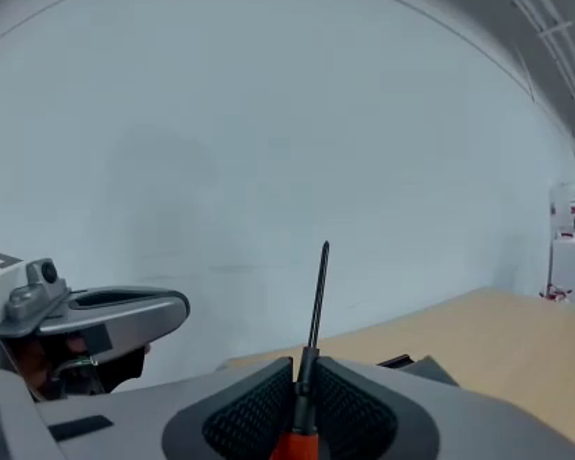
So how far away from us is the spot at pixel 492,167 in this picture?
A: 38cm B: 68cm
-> B
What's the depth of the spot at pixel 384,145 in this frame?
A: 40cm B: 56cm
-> B
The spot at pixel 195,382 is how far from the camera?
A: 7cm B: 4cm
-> A
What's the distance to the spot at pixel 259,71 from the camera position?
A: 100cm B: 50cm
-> B
